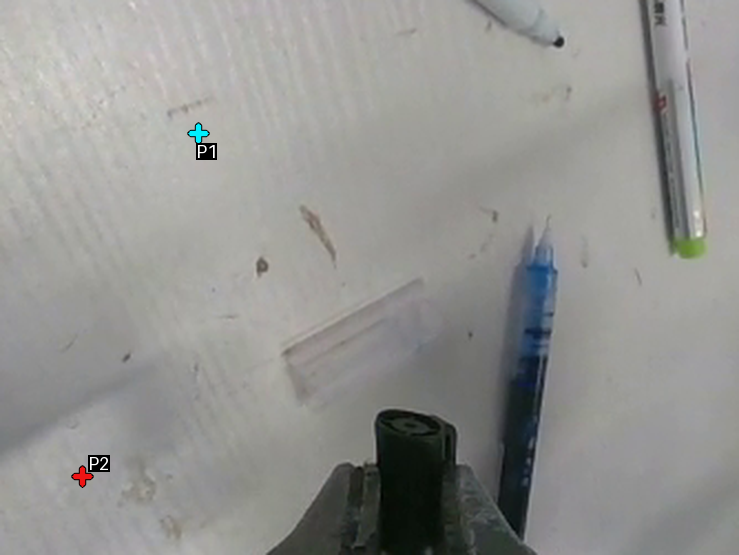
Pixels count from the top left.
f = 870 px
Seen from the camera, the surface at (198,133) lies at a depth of 7.0 in.
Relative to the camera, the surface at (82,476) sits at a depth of 6.8 in.
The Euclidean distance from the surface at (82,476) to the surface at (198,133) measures 2.8 in.
